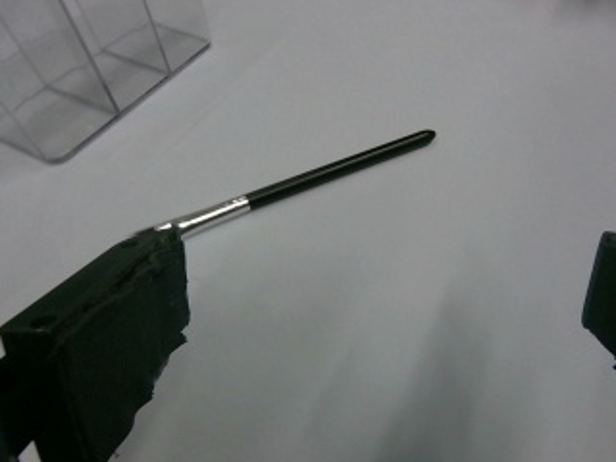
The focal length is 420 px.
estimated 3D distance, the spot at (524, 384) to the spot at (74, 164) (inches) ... 8.9
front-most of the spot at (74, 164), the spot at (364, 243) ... spot at (364, 243)
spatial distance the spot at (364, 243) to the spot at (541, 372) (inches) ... 3.3
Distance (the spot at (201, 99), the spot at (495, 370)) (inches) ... 8.1
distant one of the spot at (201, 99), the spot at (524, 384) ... spot at (201, 99)
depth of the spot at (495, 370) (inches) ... 5.6
